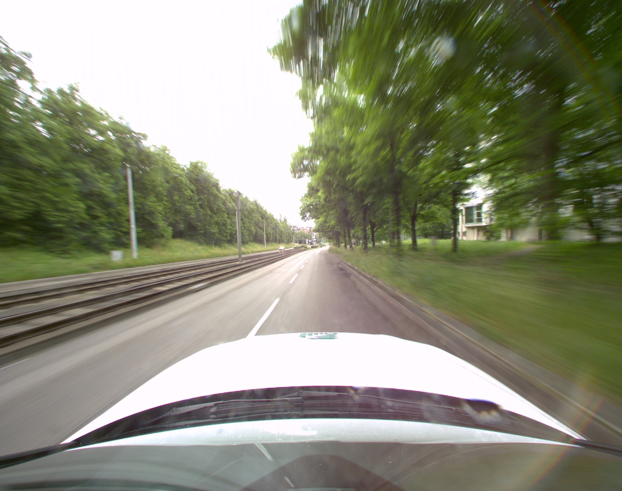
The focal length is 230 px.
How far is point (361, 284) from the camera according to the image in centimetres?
902

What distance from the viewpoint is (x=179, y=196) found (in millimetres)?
41180

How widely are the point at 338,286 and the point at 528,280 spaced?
5830mm

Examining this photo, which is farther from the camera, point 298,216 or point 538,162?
point 298,216

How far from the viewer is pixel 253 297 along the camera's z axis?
7.01m

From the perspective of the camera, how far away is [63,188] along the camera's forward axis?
2100cm

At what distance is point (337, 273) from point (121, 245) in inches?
1092

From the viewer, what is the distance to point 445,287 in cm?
495

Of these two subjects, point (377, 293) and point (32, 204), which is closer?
point (377, 293)

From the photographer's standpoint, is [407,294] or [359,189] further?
[359,189]

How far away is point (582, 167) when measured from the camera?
13524 millimetres

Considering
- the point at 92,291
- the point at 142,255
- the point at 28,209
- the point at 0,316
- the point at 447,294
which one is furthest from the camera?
the point at 142,255

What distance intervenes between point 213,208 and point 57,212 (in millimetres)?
31454

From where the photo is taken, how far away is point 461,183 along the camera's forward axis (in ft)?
55.7

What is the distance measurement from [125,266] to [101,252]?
3.39 m

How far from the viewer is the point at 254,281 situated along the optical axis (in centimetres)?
1031

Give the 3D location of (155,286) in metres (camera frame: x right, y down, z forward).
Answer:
(-6.53, 1.71, 9.53)

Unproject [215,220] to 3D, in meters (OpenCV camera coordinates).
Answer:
(-19.94, -4.68, 46.30)

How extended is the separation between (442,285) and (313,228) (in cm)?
4315

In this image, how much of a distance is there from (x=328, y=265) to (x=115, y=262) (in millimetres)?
20018

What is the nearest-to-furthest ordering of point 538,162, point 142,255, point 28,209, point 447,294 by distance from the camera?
point 538,162 → point 447,294 → point 28,209 → point 142,255

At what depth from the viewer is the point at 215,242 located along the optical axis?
4955 centimetres

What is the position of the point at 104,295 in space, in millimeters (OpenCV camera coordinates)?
(-6563, 1587, 7240)
